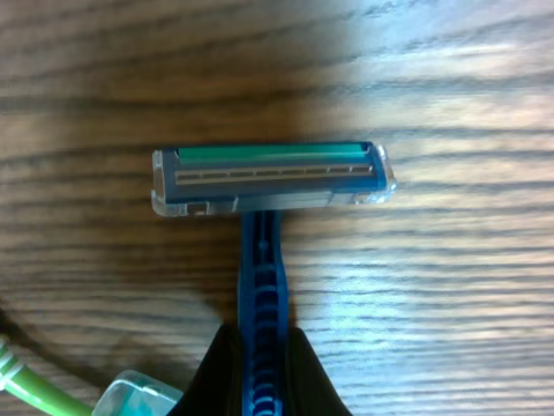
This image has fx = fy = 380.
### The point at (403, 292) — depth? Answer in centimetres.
9.4

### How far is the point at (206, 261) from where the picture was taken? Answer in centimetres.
9.1

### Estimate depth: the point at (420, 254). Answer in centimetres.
9.0

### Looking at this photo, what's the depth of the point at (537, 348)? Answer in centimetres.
10.0

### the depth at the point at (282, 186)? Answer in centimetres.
6.9

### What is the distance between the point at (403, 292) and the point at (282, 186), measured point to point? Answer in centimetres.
4.7

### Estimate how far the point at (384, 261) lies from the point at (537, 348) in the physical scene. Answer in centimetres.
5.0

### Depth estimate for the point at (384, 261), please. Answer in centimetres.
9.1

